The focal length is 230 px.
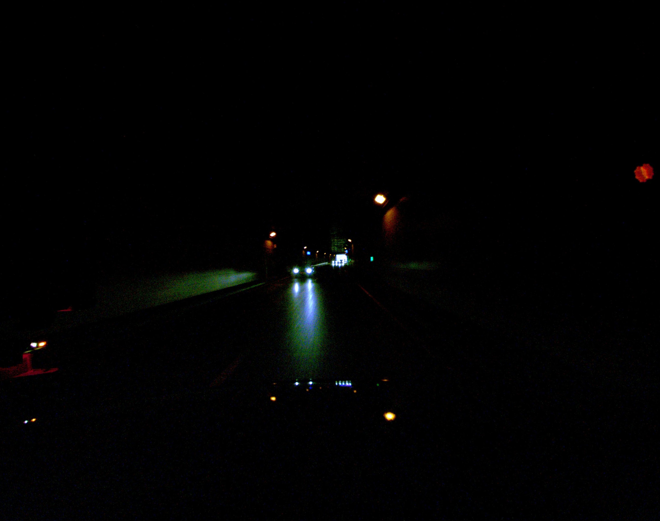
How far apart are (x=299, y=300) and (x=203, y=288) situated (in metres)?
4.70

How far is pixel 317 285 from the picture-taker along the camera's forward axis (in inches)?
608

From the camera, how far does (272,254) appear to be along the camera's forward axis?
75.8 feet

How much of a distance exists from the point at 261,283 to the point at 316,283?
3.97 m

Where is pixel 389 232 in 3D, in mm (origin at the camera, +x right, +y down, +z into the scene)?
(2717, -1428, 10854)

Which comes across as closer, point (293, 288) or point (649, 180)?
point (649, 180)

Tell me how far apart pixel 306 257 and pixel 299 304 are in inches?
1565

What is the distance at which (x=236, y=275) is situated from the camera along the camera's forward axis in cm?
1451

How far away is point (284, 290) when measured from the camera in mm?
13407

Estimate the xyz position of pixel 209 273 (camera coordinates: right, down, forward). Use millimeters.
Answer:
(-6008, 527, 11460)

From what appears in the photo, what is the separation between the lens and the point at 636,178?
6.59 feet

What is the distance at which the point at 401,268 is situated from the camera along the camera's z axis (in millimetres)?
9141

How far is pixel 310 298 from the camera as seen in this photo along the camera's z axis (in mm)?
10551

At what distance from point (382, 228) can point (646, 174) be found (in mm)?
10448

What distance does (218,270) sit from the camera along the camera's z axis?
12297 millimetres

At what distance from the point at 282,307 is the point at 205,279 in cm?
497

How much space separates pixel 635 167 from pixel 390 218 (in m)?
8.54

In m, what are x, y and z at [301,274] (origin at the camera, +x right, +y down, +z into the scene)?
(-2.85, 1.08, 21.99)

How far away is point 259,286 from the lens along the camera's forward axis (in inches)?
624
